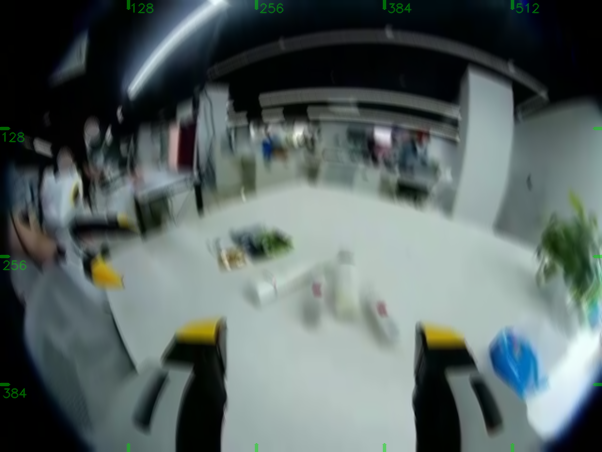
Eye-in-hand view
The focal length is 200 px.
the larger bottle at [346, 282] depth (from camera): 333 millimeters
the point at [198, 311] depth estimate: 282 millimeters
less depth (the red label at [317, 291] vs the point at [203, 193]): the red label at [317, 291]
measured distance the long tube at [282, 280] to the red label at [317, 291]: 67 millimeters
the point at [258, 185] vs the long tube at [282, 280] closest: the long tube at [282, 280]
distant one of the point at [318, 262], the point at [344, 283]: the point at [318, 262]
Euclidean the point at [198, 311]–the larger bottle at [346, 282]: 264 millimeters
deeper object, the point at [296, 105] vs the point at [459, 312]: the point at [296, 105]
